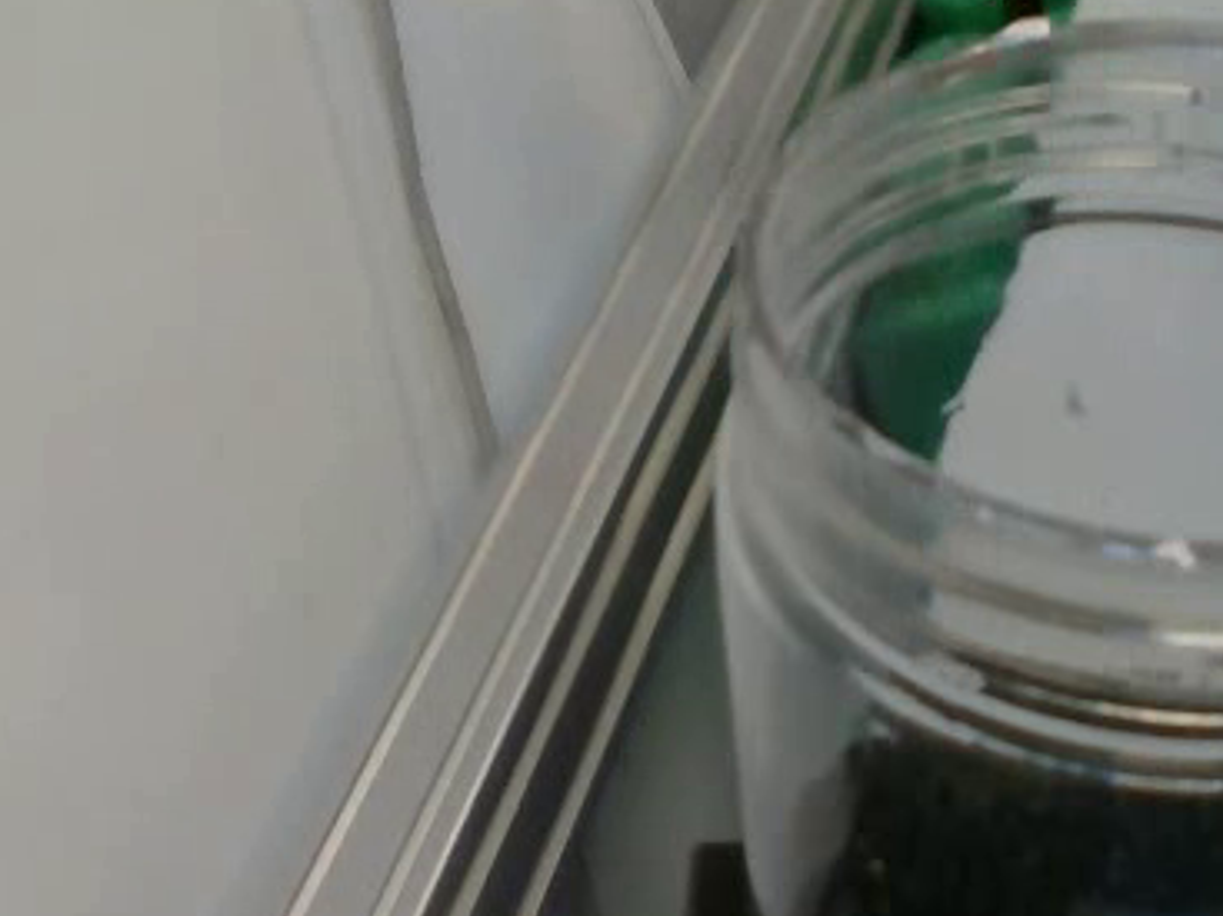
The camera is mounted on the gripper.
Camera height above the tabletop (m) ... 0.361
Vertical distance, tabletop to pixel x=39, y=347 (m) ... 0.149
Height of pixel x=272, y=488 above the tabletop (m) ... 0.055
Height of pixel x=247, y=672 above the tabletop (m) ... 0.025
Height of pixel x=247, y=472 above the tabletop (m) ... 0.066
